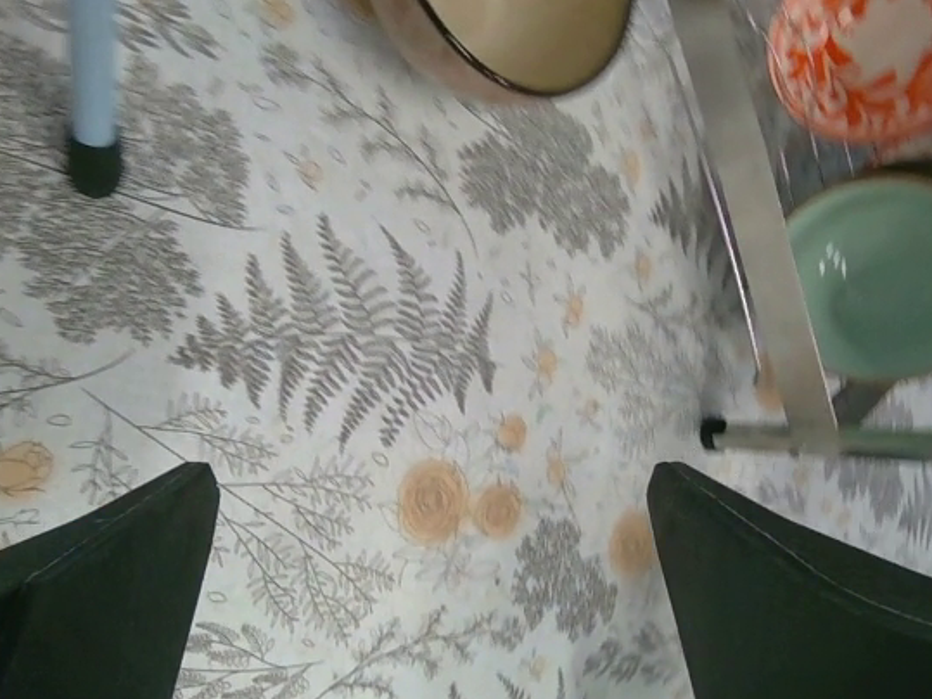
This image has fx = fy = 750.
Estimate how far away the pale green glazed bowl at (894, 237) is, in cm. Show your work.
Actual span ~ 11.2 cm
Edges: (879, 175), (931, 371)
Span in pixels = sqrt((931 - 879)**2 + (371 - 175)**2) = 203 px
Distance from the camera = focal length * actual span / span in pixels = 750 * 11.2 / 203 = 41.4 cm
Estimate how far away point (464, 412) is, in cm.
36.3
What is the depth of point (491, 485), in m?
0.37
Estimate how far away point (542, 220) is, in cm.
39.0
